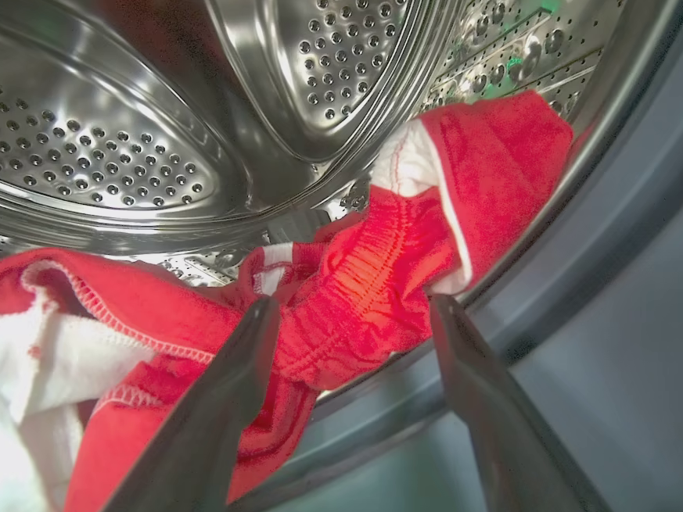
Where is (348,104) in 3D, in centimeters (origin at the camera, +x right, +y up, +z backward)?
(0.7, 13.9, -35.5)

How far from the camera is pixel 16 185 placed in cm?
31.9

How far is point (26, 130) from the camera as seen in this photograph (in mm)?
308

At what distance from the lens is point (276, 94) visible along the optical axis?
34.1 centimetres

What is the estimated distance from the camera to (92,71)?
0.301 m

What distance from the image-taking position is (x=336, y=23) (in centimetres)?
31.7

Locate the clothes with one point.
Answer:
[166, 316]

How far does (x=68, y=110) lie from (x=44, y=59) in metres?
0.039

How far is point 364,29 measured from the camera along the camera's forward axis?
321 mm

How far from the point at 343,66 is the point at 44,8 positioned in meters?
0.218

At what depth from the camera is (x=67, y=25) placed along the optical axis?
27.1 centimetres

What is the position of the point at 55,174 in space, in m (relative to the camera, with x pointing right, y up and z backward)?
(-0.242, 0.069, -0.326)

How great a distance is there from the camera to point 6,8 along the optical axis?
0.251m
